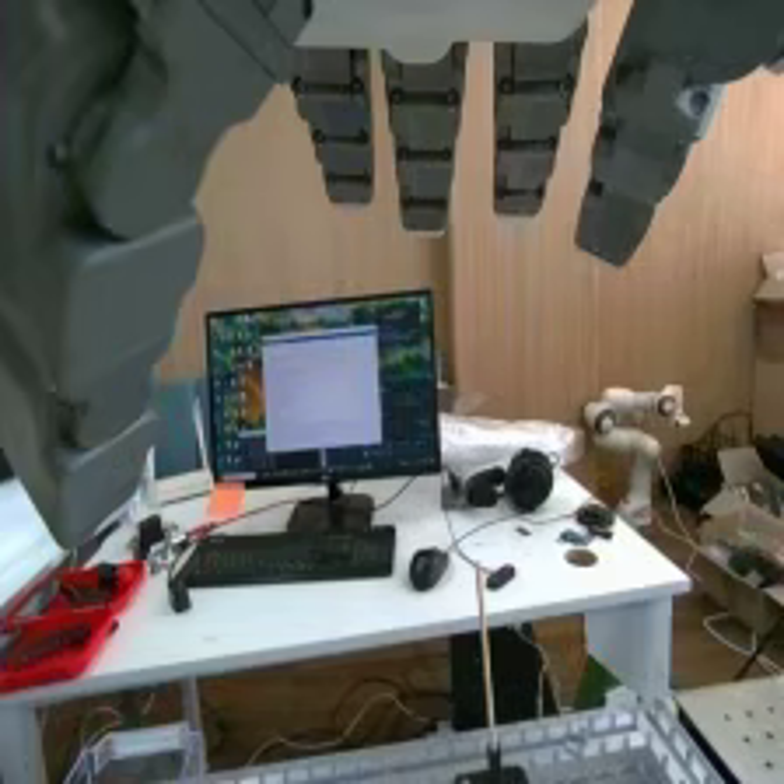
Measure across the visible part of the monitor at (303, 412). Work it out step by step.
Actual size ≈ 52.5 cm
Endpoints: (212, 417), (436, 405)
Size in pixels = sqrt((436 - 212)^2 + (417 - 405)^2) = 224 px
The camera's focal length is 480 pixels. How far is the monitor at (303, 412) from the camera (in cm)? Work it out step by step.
Depth = focal length * actual size / size in pixels = 480 * 52.5 / 224 = 112.5 cm
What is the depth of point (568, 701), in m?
1.615
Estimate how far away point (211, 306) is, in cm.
278.4
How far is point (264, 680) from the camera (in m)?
1.804
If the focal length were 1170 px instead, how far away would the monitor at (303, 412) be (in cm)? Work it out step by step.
Depth = focal length * actual size / size in pixels = 1170 * 52.5 / 224 = 274.2 cm
